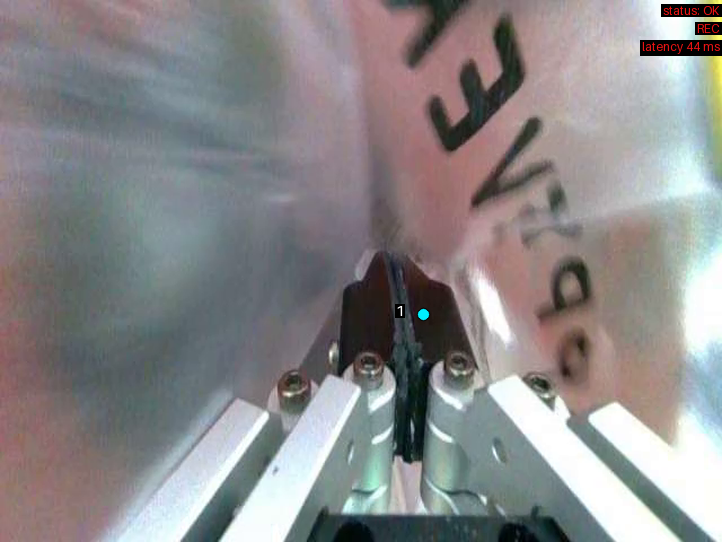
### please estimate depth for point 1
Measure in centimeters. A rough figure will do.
11

